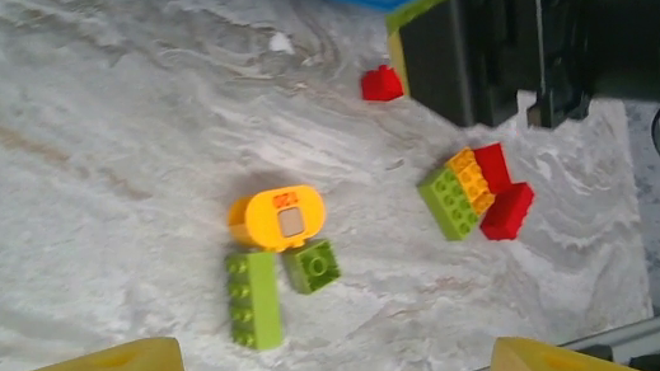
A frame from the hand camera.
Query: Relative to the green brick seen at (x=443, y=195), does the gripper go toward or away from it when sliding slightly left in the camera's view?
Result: away from
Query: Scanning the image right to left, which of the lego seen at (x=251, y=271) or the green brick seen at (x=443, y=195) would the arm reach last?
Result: the lego
